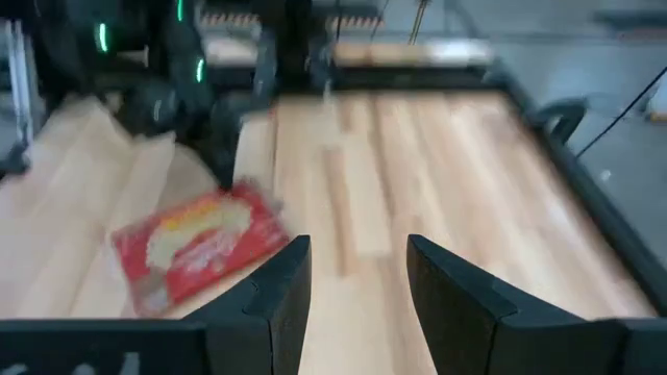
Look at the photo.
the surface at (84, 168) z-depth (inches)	17
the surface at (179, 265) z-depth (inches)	14
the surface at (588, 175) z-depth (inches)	17
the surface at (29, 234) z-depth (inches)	15
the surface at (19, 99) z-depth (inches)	18
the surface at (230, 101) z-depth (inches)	13
